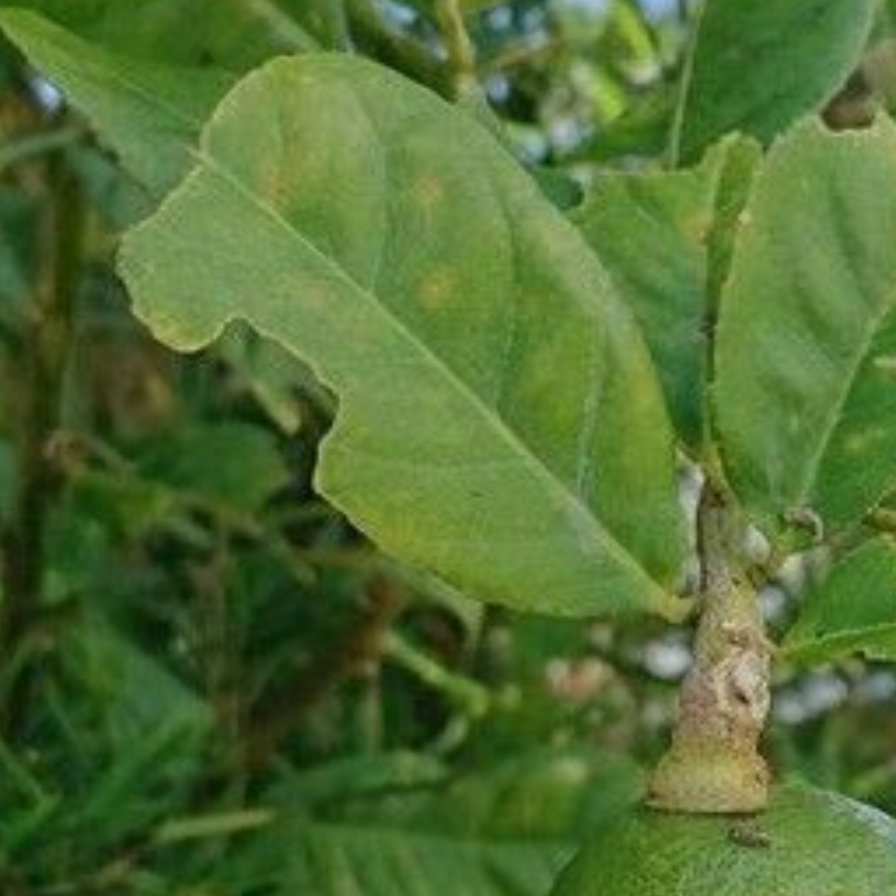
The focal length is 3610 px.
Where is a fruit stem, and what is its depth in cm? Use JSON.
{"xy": [722, 680], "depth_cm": 40.5}
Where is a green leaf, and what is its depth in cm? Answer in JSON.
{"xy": [428, 337], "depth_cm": 37.0}
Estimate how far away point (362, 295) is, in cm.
36.8
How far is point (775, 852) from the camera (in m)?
0.400
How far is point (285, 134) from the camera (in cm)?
36.4
